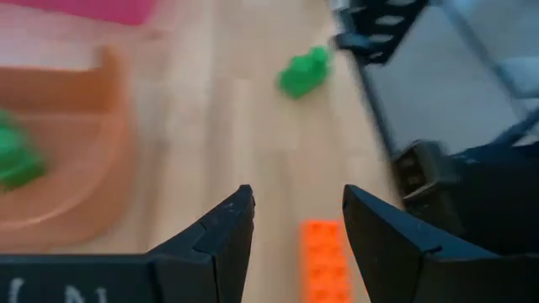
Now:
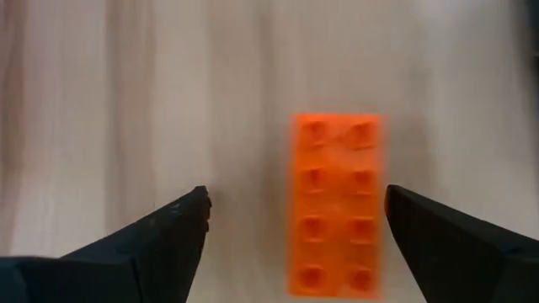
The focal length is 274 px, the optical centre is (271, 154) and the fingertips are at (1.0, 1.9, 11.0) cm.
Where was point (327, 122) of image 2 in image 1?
[320, 224]
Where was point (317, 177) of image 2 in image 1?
[318, 250]
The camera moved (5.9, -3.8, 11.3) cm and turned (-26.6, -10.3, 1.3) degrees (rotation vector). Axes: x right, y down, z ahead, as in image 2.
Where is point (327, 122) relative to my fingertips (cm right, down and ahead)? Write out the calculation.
Same point in image 1: (320, 224)
Lens distortion: small
Corrected for the turn = (320, 224) rotated by (26.6, 10.3, -1.3) degrees = (374, 93)
Shift in x = 374 − 327 = 47 px
Pixels from centre = 374 − 271 = 103 px
Depth = (focal length × move right − pixels from centre × move ahead) / shift = (274 × 5.9 − 103 × 11.3) / 47 = (1616.6 − 1163.9) / 47 = 452.7 / 47 = 9.6 cm
Right of the camera = (x − centre x) × depth / focal length = (327 − 271) × 9.6 / 274 = 2.0 cm
Down from the camera = (y − centre y) × depth / focal length = (122 − 154) × 9.6 / 274 = -1.1 cm
From the fingertips = (right, down, depth) − fingertips = (2.0, -1.1, 9.6) − (1.0, 1.9, 11.0) = (1.0, -3.0, -1.4) cm
Would closing now pinch that exact spot? no
